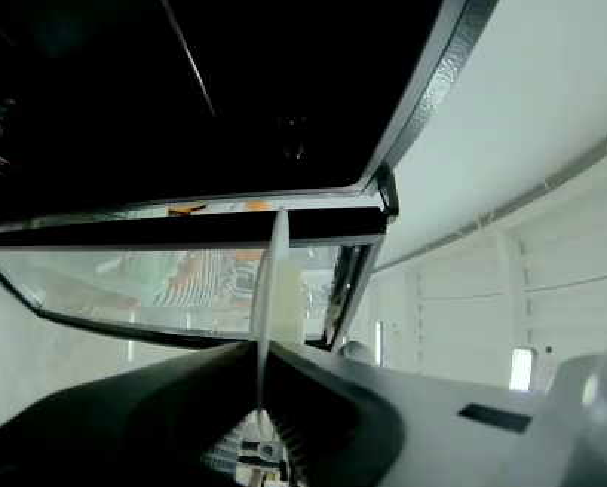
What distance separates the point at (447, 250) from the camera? about 2.32 m
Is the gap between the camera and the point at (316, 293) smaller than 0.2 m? no
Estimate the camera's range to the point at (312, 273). about 0.34 m
